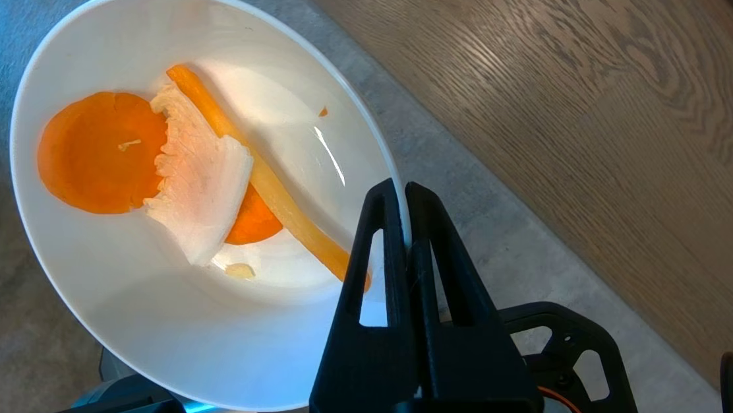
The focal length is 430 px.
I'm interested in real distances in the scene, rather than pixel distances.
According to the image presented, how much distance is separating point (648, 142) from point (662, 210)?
0.12 meters

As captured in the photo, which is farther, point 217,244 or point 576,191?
point 576,191

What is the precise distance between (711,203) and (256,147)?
871 mm

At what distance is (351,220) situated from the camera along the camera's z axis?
155 millimetres

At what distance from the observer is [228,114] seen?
0.495ft

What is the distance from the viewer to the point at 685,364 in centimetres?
80.7

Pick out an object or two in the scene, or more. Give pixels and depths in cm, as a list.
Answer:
- dish (142,314): 15.3 cm
- scraps (162,168): 15.6 cm

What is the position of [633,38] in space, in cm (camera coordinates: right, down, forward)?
(43.8, -27.6, 68.9)

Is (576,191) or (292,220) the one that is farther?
(576,191)

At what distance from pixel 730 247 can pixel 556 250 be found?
0.998 feet

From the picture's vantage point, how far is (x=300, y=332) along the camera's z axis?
159 mm

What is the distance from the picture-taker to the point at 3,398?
964mm

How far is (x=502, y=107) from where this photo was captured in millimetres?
730

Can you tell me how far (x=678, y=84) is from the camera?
698mm

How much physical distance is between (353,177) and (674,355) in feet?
3.07

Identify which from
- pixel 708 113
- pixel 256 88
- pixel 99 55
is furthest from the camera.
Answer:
pixel 708 113

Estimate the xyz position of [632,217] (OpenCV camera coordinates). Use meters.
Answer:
(0.477, 0.019, 0.753)

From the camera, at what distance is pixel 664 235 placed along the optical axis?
756 millimetres
